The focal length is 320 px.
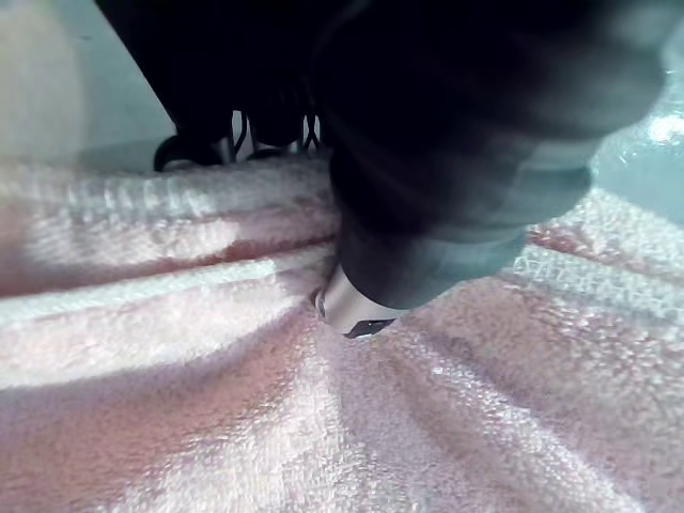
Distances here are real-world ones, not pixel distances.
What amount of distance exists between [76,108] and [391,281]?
16.4 cm

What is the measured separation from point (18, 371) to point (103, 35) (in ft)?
0.431

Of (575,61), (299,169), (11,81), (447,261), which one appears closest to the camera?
(575,61)

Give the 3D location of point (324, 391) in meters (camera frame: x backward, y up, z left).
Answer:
(-0.106, -0.042, 0.009)

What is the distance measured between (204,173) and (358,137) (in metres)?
0.060

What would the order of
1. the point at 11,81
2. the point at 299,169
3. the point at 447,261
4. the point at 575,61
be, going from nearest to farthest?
the point at 575,61, the point at 447,261, the point at 299,169, the point at 11,81

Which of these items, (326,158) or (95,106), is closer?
(326,158)

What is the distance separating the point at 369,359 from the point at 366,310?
34 millimetres

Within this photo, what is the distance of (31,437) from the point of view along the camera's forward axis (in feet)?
0.311

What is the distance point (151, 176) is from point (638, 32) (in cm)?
11.5

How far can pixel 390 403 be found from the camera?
108 mm

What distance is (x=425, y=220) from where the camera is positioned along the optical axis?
65mm

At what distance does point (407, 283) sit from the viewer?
75 mm

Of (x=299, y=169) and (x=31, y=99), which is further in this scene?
(x=31, y=99)

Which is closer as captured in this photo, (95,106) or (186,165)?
(186,165)

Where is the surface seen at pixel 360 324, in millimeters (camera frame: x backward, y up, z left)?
(-89, -16, -3)

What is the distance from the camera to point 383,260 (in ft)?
0.246

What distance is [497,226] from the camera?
0.063m

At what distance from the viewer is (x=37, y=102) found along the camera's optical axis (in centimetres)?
13.8

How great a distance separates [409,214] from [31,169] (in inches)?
4.85

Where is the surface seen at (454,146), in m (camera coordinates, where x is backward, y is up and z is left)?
(-0.052, 0.019, -0.017)

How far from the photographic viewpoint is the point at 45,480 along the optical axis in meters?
0.093

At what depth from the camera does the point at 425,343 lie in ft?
0.350
